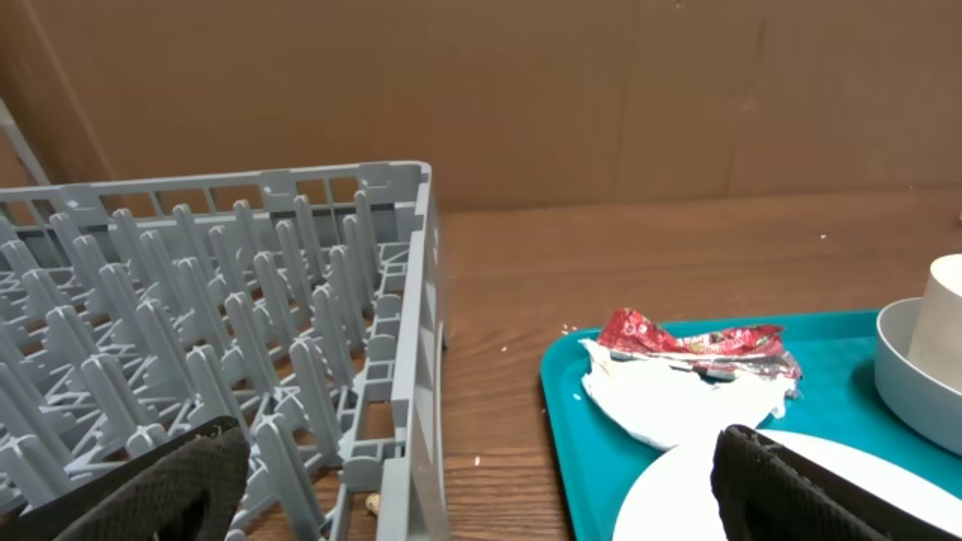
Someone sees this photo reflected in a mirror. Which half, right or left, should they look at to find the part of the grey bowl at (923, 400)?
Left
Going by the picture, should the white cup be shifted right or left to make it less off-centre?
Left
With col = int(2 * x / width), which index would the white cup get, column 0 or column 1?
Column 1
